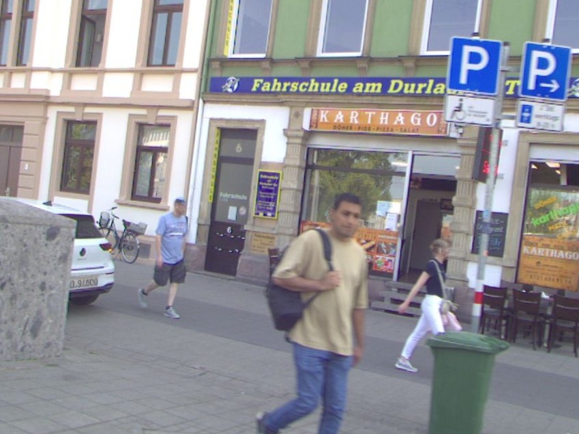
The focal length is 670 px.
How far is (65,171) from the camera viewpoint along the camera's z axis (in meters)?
18.5

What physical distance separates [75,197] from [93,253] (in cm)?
928

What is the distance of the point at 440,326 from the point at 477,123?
3284 millimetres

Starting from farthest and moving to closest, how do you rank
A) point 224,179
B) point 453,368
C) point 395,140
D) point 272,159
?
point 224,179 → point 272,159 → point 395,140 → point 453,368

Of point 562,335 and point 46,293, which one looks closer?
point 46,293

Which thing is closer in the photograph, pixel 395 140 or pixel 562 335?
pixel 562 335

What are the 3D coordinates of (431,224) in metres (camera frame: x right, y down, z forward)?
(4.31, 0.22, 20.53)

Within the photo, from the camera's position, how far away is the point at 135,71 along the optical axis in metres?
17.0

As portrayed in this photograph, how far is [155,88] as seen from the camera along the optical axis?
16878mm

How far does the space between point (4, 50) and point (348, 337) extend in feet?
62.7

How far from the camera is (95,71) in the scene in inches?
696

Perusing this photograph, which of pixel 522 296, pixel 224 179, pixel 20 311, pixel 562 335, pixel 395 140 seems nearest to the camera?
pixel 20 311

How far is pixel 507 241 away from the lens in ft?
40.9

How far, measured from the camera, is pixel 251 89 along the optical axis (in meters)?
15.3

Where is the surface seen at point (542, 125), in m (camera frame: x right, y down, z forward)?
(2.03, -0.71, 5.48)

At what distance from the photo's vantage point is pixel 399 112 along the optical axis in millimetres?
13397

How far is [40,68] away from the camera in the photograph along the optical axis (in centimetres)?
1848

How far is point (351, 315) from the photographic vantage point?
4226 millimetres

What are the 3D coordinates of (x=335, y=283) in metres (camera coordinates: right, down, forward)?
(0.27, 0.38, 3.91)

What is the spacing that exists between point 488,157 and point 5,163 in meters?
14.2

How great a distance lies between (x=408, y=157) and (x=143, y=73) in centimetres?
691

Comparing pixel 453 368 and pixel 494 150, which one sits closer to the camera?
pixel 453 368

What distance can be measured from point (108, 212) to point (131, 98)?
2878mm
